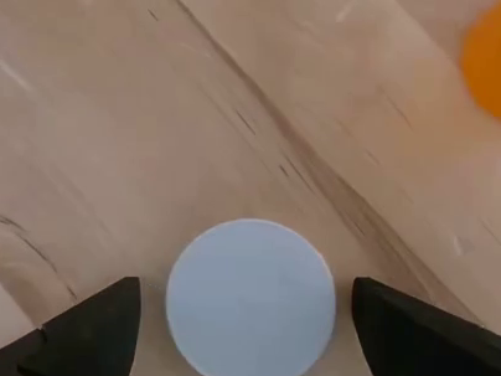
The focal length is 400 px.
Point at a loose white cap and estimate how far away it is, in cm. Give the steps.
Position in the image: (249, 303)
Endpoints: (165, 304), (335, 304)
Span in pixels = 335 − 165 = 170 px
True span ≈ 4.4 cm
Depth = focal length × true span ÷ span in pixels = 400 × 4.4 ÷ 170 = 10.4 cm
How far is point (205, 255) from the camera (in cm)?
10.6
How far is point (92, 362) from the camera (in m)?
0.074
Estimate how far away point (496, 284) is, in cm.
11.0
